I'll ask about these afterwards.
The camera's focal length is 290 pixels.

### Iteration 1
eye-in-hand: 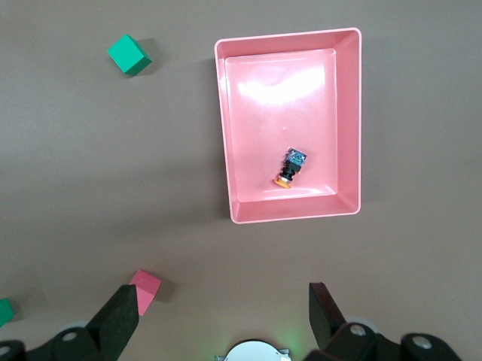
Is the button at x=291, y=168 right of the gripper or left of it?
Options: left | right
right

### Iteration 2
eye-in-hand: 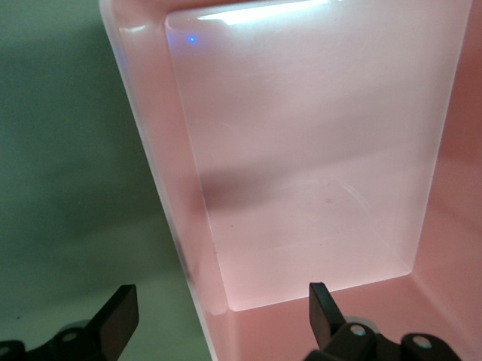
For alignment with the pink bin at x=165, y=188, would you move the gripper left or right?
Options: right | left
left
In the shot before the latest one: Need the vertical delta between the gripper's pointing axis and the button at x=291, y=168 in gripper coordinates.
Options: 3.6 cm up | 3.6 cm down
3.6 cm up

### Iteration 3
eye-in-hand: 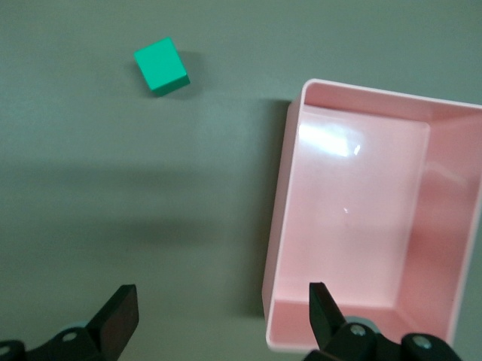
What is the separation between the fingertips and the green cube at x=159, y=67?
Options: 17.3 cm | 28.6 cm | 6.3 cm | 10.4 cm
28.6 cm
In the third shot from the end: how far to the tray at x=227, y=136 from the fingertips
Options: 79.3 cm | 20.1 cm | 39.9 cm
39.9 cm
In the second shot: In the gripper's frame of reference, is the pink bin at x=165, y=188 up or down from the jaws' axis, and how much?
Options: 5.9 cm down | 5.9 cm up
5.9 cm up
